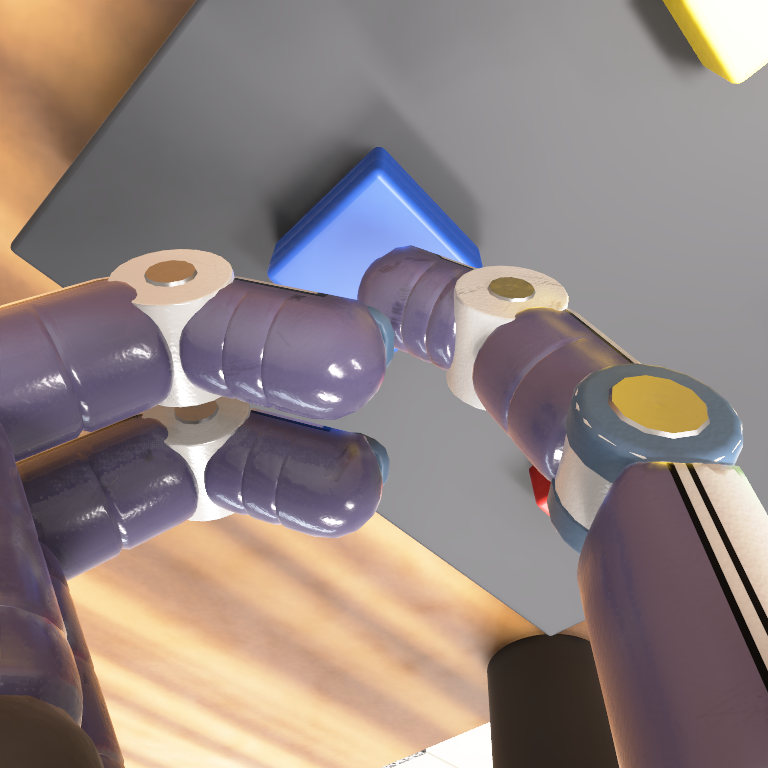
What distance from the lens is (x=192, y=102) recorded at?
0.492ft

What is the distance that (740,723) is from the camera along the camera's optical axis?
0.170 feet

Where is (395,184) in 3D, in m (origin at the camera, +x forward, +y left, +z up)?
(0.146, -0.002, 0.043)

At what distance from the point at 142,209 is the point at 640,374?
0.421 feet

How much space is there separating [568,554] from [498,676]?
13.5 cm

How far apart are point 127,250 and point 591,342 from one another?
0.13 m

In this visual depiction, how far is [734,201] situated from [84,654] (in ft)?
0.54

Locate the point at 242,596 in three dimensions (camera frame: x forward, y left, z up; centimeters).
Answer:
(33.1, 7.0, -10.5)

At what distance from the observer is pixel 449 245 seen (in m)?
0.15

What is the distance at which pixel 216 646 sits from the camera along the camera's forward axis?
35.8cm

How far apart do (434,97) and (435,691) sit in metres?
0.34

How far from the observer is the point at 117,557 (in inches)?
12.35

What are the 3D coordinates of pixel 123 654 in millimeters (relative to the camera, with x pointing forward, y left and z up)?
(364, 142, -147)

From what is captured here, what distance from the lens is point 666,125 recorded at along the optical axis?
0.497 ft

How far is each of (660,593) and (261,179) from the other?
0.13 meters

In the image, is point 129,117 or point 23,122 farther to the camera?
point 23,122

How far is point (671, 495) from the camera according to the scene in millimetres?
70

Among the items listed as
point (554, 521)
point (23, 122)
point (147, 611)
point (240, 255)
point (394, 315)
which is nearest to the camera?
point (554, 521)

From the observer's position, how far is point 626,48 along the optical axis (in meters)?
0.14

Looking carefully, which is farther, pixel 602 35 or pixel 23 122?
pixel 23 122

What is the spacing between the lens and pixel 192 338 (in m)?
0.08

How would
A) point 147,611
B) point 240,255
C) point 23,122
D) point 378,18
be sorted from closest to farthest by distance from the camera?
point 378,18, point 240,255, point 23,122, point 147,611

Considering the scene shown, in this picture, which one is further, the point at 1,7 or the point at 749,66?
the point at 1,7
